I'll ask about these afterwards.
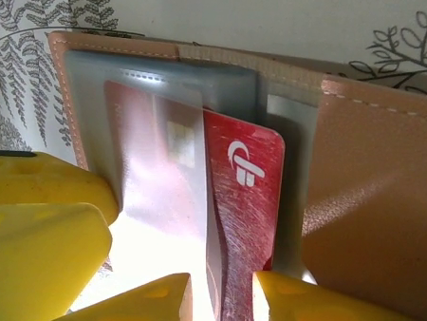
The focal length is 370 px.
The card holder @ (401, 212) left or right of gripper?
Right.
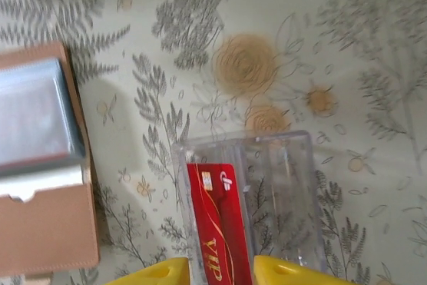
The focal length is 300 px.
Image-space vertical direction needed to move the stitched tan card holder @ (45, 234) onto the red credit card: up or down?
Up.
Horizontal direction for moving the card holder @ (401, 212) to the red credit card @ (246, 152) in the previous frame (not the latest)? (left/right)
Left.
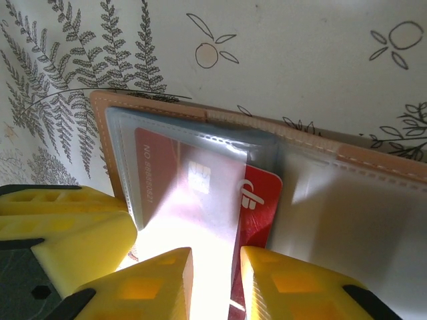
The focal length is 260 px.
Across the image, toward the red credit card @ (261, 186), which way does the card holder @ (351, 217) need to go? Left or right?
Left.
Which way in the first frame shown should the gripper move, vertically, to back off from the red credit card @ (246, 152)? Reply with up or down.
Down.
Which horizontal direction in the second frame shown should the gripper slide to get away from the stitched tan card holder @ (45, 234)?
Right.
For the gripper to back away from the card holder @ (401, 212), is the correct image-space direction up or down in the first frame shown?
Down.
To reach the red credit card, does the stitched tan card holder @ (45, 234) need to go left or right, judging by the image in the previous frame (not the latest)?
Right.
